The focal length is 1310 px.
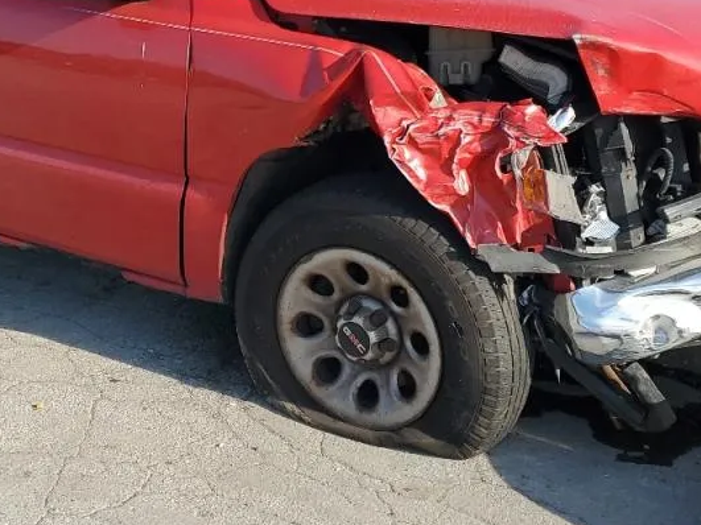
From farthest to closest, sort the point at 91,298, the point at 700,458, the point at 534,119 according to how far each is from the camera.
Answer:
the point at 91,298, the point at 700,458, the point at 534,119

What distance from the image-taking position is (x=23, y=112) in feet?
13.1

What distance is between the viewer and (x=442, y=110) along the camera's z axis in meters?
3.32

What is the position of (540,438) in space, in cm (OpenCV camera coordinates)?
(54, 50, 389)

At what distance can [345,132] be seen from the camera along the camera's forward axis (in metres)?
3.60

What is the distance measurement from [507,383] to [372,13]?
3.33 feet

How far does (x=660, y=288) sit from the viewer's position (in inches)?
128

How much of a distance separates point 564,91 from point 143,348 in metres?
1.80

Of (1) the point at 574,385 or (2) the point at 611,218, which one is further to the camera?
(1) the point at 574,385

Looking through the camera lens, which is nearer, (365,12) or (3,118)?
(365,12)

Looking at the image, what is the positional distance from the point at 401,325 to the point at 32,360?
1.36 meters

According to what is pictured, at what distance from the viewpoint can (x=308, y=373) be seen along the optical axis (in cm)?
377

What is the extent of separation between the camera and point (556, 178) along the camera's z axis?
10.6ft

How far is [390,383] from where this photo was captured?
145 inches

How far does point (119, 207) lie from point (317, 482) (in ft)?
3.33

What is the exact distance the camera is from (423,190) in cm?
328

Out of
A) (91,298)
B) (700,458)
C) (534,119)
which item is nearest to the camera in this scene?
(534,119)

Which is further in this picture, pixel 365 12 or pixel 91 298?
pixel 91 298

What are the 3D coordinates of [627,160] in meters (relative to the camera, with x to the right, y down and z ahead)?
(0.67, -0.25, 3.28)

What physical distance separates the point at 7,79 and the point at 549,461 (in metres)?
1.97

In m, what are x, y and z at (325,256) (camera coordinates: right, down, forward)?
(-0.07, -0.02, 3.59)

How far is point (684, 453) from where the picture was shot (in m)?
3.83

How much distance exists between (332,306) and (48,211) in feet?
3.35
